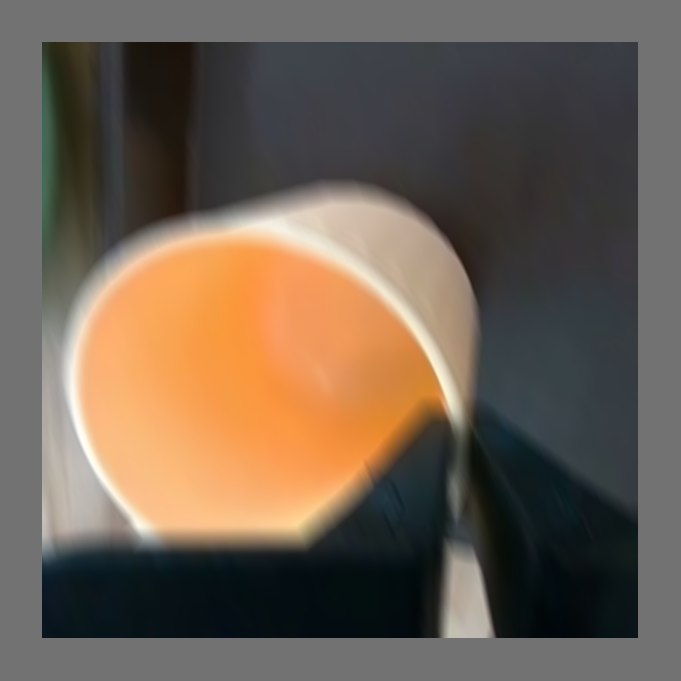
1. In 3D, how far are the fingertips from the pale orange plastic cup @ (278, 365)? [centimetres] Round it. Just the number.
7
